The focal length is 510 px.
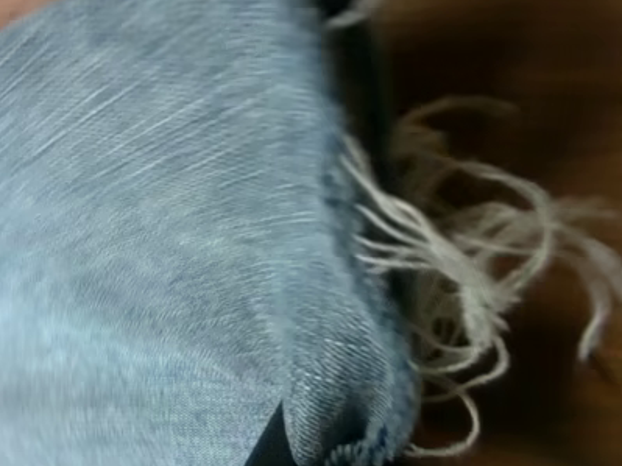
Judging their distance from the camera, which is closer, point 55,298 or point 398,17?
point 398,17

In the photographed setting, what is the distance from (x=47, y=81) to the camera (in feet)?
0.382

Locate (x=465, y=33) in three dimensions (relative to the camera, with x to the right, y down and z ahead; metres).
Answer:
(0.021, -0.028, 0.069)

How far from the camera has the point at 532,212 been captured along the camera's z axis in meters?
0.069

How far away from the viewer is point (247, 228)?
0.097 metres

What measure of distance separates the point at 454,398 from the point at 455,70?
5.1cm

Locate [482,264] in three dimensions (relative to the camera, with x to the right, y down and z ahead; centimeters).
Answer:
(2.5, 0.5, 7.5)

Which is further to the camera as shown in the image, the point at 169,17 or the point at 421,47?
the point at 169,17

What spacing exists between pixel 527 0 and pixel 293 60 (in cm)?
3.6

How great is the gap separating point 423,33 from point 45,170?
0.096 m

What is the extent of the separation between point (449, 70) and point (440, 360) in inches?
1.76

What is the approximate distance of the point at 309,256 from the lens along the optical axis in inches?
3.55

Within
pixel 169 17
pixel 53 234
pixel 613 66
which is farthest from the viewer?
pixel 53 234

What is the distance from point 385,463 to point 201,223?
0.190ft

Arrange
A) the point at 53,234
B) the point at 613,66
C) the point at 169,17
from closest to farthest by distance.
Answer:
the point at 613,66 → the point at 169,17 → the point at 53,234

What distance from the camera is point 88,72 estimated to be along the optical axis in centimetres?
10.8

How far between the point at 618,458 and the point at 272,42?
0.083m

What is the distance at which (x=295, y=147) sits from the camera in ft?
0.284

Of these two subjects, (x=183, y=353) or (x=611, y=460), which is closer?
(x=611, y=460)

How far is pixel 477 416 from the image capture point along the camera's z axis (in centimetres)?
8.1

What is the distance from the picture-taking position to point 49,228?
12.7 centimetres

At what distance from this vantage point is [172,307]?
11.1cm

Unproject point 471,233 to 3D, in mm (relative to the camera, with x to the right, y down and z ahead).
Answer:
(24, 0, 74)
